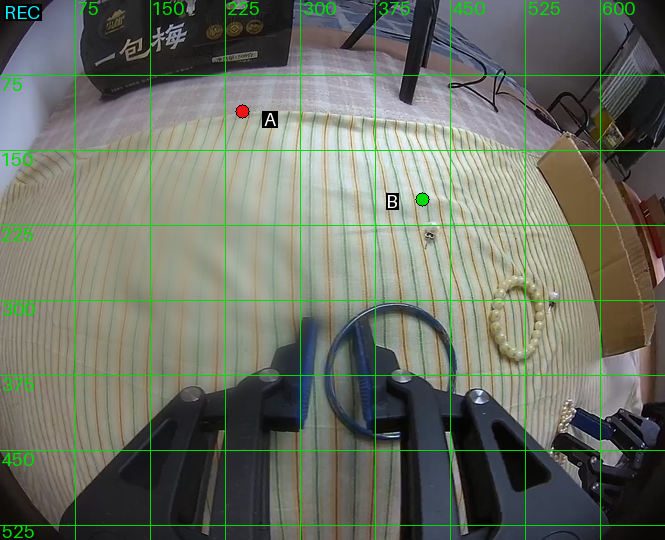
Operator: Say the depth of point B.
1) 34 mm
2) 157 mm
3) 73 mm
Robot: 2
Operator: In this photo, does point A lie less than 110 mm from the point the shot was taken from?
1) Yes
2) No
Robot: 2
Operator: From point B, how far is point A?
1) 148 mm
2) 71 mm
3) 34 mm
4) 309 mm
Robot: 1
